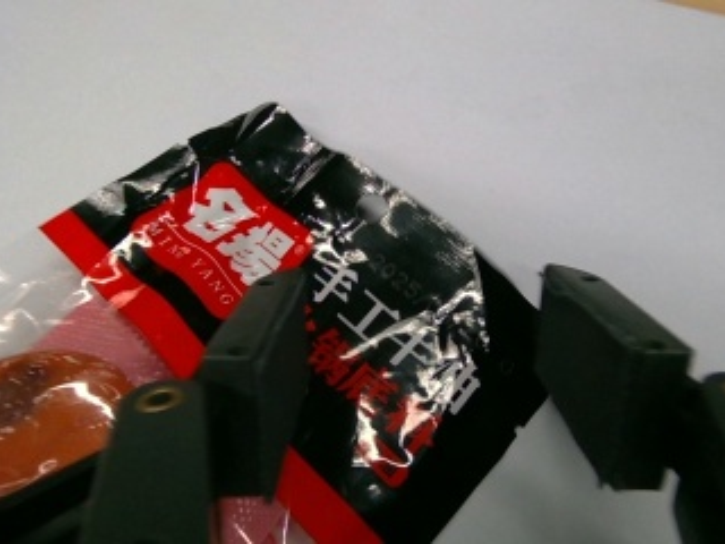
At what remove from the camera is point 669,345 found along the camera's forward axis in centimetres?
6.3

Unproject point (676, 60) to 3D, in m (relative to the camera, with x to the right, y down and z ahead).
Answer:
(0.099, -0.067, 0.151)

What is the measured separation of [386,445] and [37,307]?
89 mm

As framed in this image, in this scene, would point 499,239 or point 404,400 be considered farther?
point 499,239

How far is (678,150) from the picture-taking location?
132mm

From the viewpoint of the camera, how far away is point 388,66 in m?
0.162

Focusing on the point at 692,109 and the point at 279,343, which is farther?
the point at 692,109

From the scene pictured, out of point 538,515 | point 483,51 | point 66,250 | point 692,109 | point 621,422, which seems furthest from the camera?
point 483,51

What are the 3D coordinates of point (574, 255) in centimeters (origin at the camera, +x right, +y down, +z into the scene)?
(5.2, -0.4, 11.9)

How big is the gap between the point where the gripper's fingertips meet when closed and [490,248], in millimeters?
25

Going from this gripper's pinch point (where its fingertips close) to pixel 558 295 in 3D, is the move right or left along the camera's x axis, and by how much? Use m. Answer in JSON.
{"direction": "right", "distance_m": 0.020}

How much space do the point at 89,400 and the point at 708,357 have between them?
126mm

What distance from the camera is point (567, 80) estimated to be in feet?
0.494

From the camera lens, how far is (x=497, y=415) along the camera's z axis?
0.318 ft

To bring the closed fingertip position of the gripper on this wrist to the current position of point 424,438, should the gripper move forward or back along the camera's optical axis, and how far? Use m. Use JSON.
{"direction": "back", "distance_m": 0.019}

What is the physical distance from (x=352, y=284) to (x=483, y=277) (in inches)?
1.06

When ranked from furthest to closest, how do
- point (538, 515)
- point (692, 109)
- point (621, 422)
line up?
point (692, 109) → point (538, 515) → point (621, 422)

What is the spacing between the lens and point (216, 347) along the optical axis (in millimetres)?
65

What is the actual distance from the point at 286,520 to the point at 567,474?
5.4 cm

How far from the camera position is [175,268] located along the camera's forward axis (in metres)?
0.109

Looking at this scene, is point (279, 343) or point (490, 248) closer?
point (279, 343)

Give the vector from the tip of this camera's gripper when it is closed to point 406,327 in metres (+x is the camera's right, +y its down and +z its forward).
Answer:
(-0.005, 0.004, -0.015)

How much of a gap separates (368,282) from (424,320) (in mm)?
14

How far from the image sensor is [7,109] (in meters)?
0.169

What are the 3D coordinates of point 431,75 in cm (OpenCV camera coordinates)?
(2.2, -6.3, 15.8)

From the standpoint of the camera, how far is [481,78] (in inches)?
6.10
